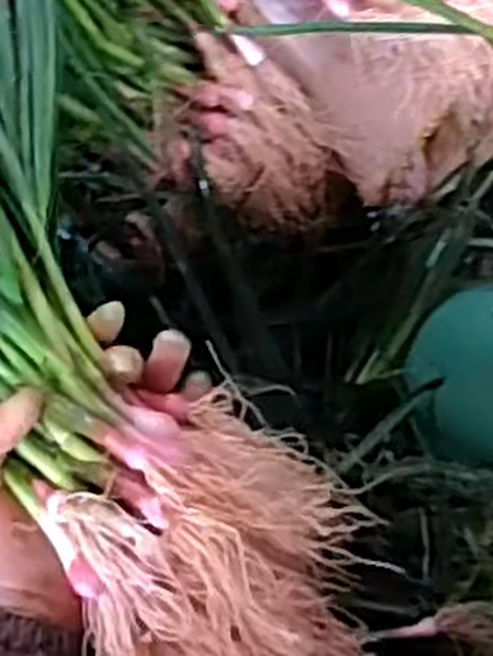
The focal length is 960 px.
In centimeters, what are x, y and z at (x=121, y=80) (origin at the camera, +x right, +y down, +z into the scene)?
(-8.1, -16.2, 61.1)

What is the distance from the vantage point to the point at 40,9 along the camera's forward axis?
554mm

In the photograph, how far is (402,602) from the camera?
0.644 metres

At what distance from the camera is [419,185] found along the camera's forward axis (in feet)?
2.307

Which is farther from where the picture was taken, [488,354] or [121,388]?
[488,354]

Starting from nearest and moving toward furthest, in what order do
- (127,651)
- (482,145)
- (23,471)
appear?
(127,651)
(23,471)
(482,145)

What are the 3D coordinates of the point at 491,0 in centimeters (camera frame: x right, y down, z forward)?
(15.7, -21.1, 61.8)

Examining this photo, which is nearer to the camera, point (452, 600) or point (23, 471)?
point (23, 471)

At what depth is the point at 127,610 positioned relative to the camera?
0.391m

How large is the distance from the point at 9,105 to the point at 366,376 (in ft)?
1.038

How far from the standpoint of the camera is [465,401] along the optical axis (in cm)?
66.0

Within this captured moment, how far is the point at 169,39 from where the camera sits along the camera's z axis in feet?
2.040

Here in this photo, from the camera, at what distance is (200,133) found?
2.004 ft

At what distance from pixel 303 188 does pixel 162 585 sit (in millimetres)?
329

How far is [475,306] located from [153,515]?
32.8 cm

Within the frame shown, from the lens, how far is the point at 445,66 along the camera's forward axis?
630 millimetres

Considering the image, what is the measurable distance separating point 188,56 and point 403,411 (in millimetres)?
278

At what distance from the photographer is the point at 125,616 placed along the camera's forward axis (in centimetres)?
39.1

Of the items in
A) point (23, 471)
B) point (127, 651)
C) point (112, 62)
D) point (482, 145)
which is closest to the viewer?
point (127, 651)

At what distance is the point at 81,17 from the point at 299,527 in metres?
0.366

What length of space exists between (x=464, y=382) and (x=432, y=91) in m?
0.190

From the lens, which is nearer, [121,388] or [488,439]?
[121,388]

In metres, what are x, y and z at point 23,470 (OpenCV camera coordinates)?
(-0.100, 0.062, 0.435)
